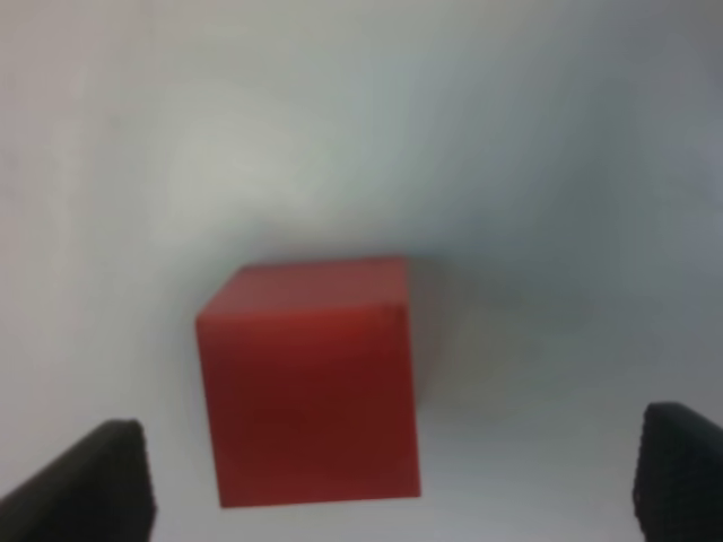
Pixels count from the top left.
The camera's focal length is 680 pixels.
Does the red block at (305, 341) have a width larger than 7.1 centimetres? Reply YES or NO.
NO
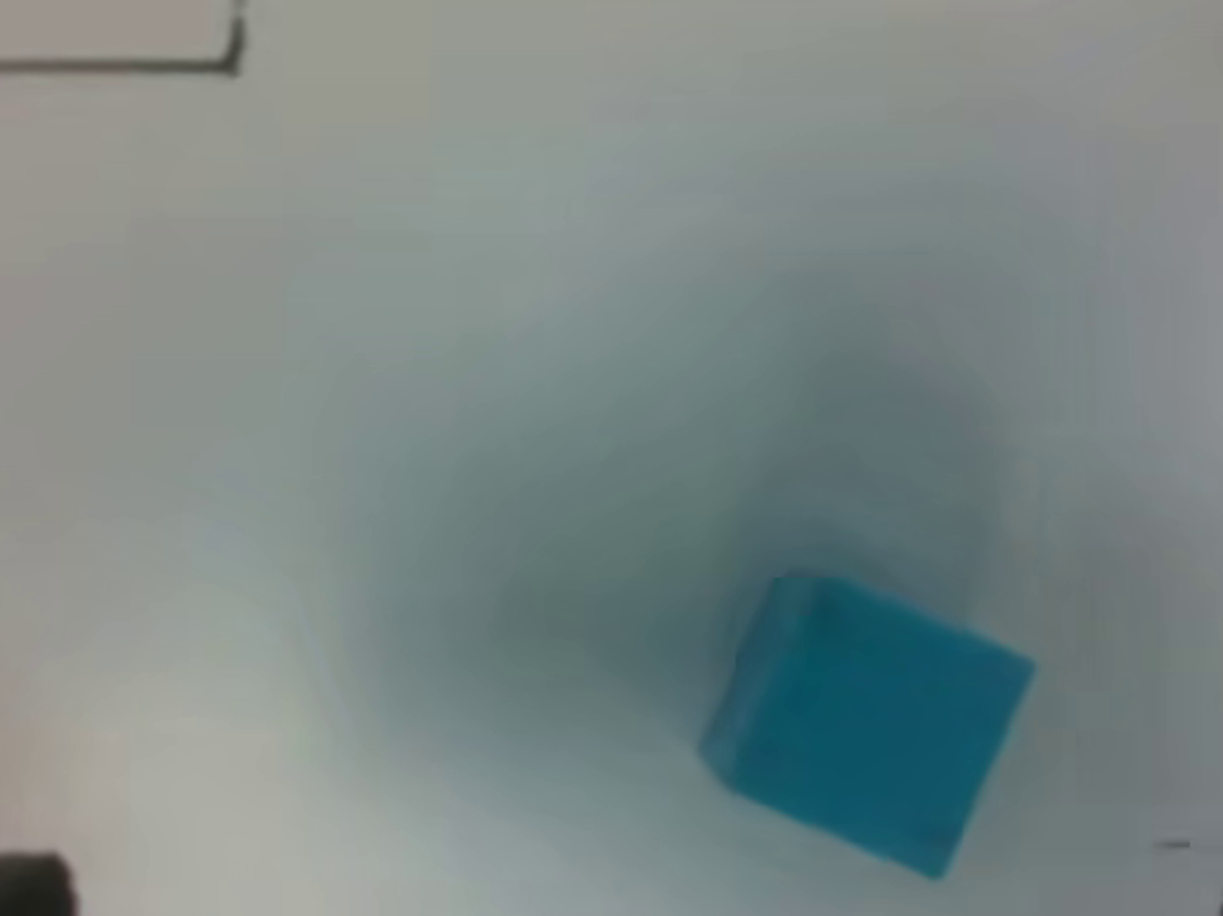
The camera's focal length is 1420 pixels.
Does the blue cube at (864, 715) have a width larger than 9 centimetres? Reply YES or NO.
NO
